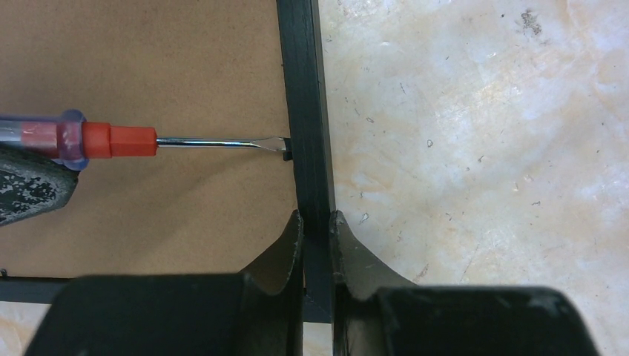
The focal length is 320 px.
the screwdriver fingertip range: 10 cm
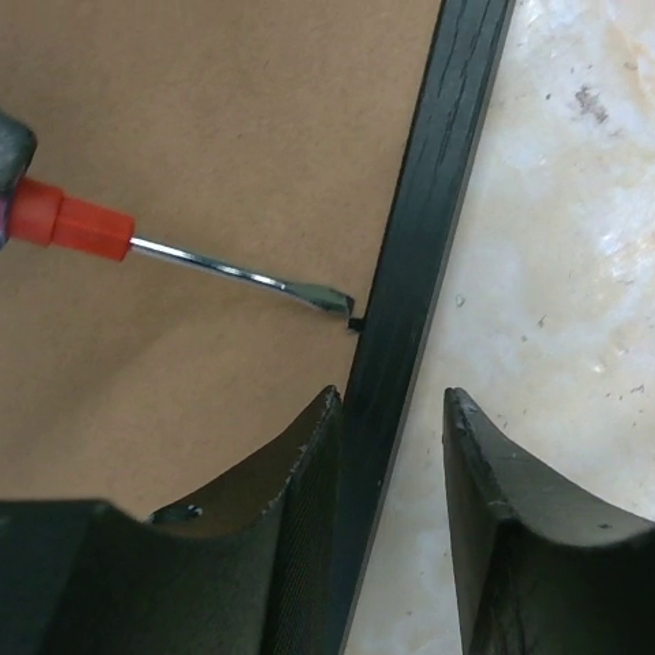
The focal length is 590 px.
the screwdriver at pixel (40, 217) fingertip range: 9 cm
